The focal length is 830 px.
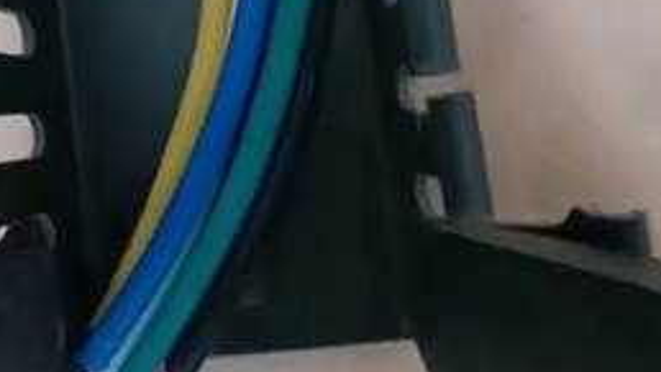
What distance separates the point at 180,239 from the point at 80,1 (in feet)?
0.133

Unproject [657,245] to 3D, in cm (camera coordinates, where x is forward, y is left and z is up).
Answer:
(12.9, -4.4, -0.8)

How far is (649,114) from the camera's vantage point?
4.99 inches

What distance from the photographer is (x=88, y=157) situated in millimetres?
122

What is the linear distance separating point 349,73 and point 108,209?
0.041m

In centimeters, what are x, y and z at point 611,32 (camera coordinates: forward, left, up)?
(12.6, -3.9, 2.2)

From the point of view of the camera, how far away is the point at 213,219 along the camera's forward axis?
0.112m

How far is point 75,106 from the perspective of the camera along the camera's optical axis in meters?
0.122

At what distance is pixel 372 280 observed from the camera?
126mm

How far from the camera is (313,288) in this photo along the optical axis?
0.416 feet

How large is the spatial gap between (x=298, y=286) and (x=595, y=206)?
0.044m

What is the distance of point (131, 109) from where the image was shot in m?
0.122

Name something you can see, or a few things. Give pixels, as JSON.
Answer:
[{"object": "cables", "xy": [206, 78]}]

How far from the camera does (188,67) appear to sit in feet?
0.399

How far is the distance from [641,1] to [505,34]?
0.060 feet
